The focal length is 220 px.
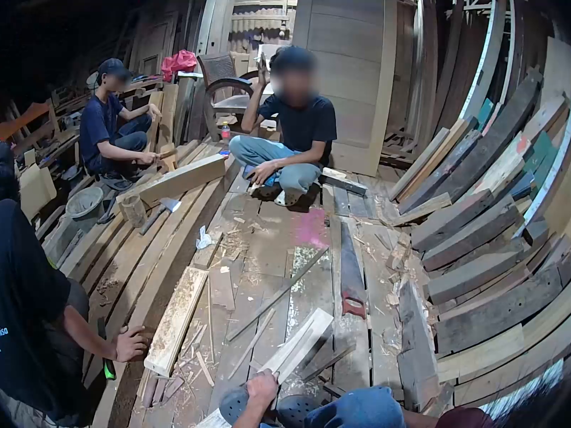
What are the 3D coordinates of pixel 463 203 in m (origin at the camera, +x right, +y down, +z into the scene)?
(0.900, -0.051, 0.833)

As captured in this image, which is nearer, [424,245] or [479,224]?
[479,224]

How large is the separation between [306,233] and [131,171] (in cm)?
155.2

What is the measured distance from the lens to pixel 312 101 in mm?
976

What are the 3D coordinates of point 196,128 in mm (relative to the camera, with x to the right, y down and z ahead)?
(-809, -787, 1792)

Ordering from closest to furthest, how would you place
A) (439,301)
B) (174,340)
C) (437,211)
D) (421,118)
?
(174,340) < (439,301) < (437,211) < (421,118)

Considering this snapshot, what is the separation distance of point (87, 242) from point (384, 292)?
1.530 metres

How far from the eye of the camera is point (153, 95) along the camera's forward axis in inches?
55.58

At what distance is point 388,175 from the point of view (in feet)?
5.494

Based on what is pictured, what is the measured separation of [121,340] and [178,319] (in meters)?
0.248

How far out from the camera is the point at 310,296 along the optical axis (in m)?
0.848

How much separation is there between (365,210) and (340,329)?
2.598 feet

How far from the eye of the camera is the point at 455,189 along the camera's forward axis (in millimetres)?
967

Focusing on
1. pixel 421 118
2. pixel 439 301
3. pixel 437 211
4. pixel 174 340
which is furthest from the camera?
pixel 421 118

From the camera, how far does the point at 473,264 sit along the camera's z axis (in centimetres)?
74.5

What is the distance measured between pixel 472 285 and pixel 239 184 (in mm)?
1505

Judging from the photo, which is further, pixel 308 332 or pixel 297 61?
pixel 297 61

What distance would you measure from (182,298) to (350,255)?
2.541 ft

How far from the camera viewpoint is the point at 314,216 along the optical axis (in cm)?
122.0

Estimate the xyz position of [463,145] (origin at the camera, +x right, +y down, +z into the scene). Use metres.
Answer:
(1.094, -0.412, 0.960)

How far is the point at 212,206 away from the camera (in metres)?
1.124

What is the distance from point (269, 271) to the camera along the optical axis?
3.060 ft

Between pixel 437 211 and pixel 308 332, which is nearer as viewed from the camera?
pixel 308 332
